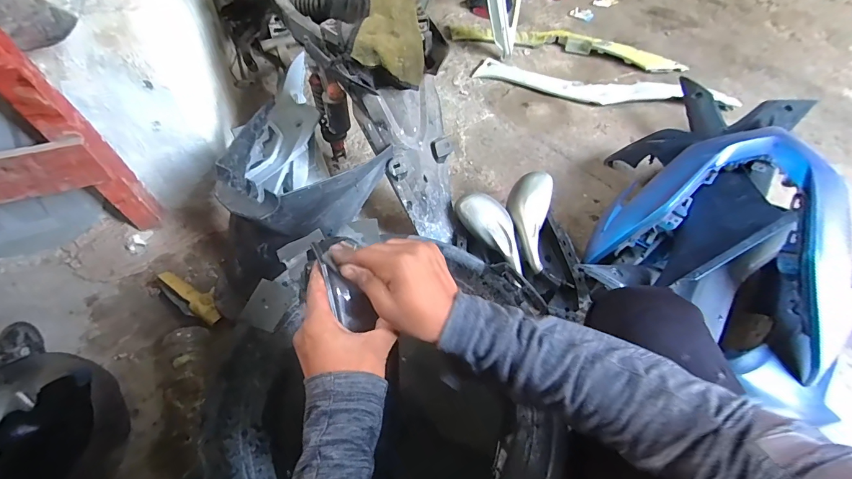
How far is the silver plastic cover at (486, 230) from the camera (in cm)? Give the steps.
Endpoints: (455, 204), (522, 271)
True span: about 21.4 cm
Span in pixels = sqrt((522 - 455)^2 + (271 - 204)^2) = 95 px
Focal length: about 380 px
Distance = focal length * true span / span in pixels = 380 * 21.4 / 95 = 85.6 cm
